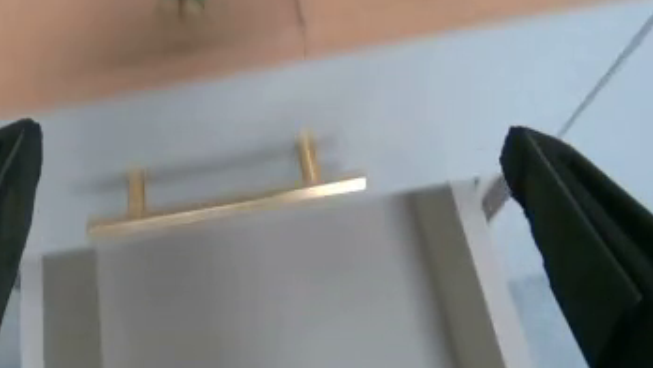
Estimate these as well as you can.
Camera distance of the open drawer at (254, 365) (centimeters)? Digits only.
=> 58.9
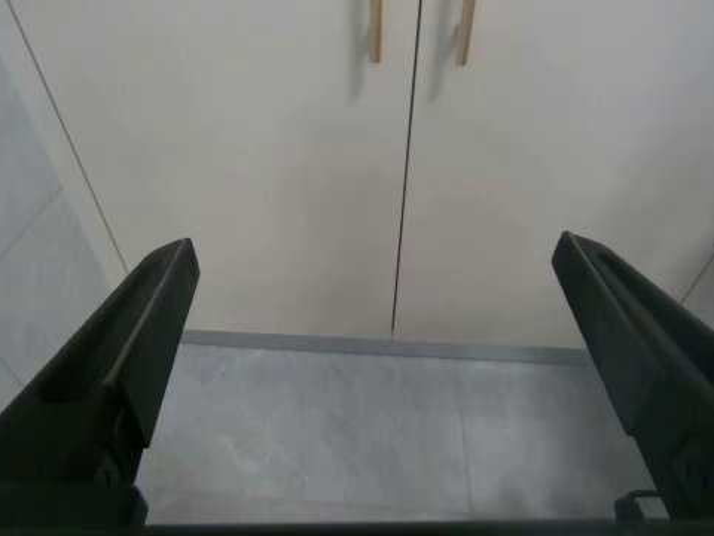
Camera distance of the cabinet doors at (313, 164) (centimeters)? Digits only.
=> 54.2
